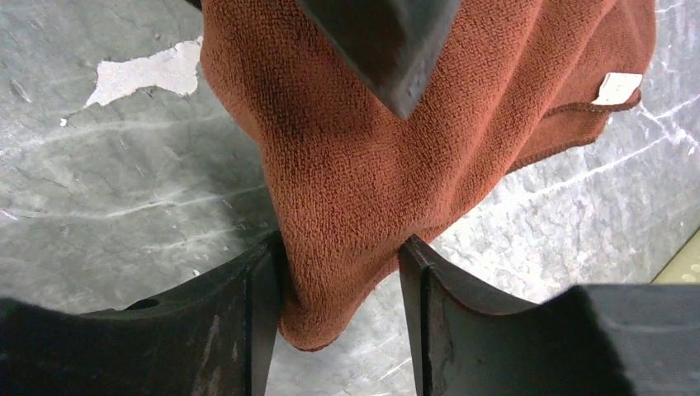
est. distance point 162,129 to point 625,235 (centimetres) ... 34.4
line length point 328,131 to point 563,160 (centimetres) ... 18.7
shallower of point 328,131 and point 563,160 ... point 328,131
